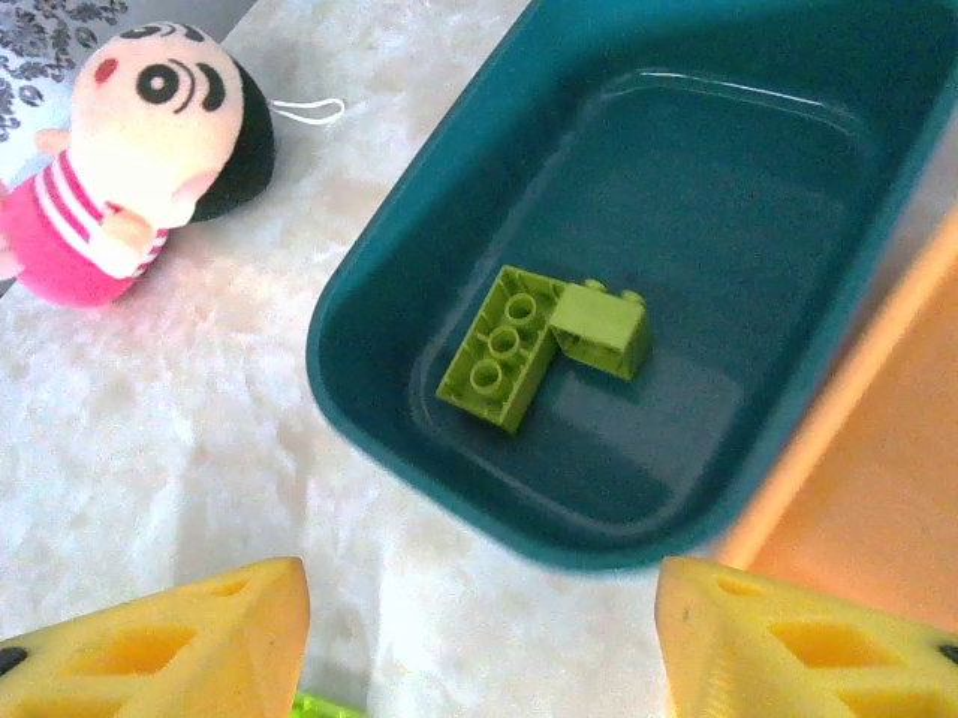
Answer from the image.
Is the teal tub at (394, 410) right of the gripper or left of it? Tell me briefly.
Relative to my fingers, the teal tub at (394, 410) is on my left.

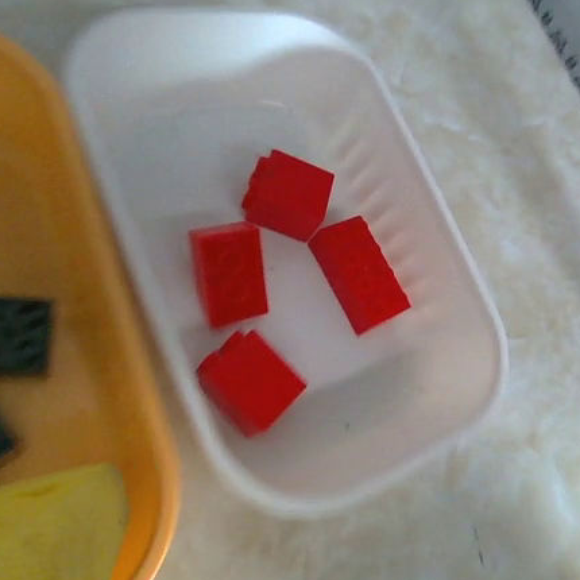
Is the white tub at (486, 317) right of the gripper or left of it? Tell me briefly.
Relative to my fingers, the white tub at (486, 317) is on my right.

